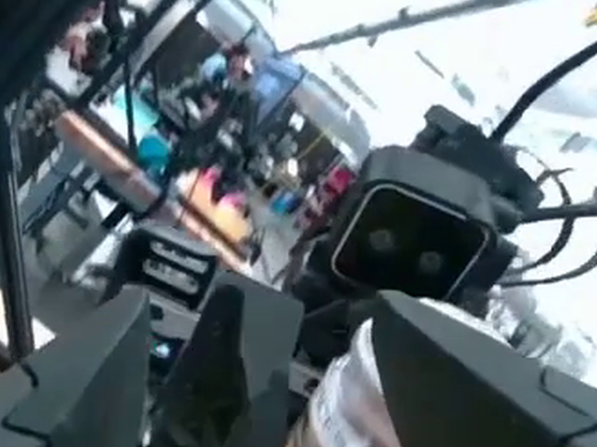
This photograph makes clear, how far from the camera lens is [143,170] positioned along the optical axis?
1.806 meters

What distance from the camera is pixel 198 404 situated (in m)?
0.196

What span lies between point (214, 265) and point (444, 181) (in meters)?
0.087

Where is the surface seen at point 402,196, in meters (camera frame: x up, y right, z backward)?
(0.009, 0.034, -0.205)

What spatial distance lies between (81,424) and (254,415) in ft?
0.324

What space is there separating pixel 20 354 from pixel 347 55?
3634 mm

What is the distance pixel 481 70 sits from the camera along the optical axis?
155.98 inches

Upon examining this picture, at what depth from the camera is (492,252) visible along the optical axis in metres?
0.215

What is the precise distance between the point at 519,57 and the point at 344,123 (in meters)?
1.154

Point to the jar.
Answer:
(353,440)

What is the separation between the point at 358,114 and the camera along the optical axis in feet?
13.119

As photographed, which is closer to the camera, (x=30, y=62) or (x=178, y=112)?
(x=30, y=62)

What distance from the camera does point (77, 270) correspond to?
8.244 feet

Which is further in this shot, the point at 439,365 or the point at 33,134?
the point at 33,134

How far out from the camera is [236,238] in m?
1.952

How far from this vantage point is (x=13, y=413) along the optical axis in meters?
0.059

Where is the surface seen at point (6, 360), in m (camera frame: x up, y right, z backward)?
(-0.143, -0.302, -0.581)

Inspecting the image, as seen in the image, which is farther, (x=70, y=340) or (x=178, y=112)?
(x=178, y=112)
